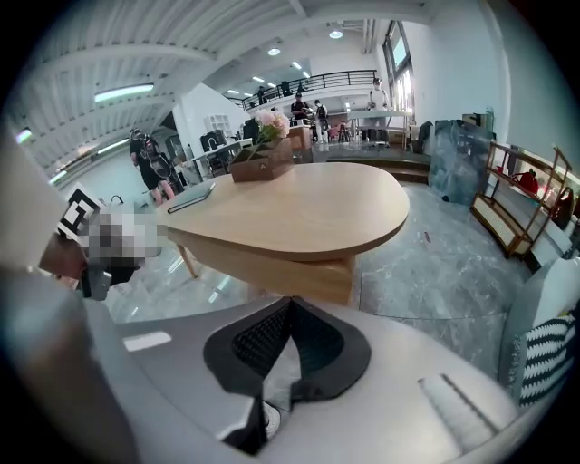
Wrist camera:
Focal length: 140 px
Euclidean the surface at (240, 227)–the surface at (334, 120): 217 in.
estimated depth of the surface at (240, 227): 8 in.
the surface at (418, 216) rearward offset from the surface at (362, 282): 11 in.
closer to camera (the surface at (242, 213) vs the surface at (334, 120)): The surface at (242, 213).
the surface at (314, 127) / the surface at (337, 129) distance: 32 in.
the surface at (337, 129) distance from lens: 153 in.
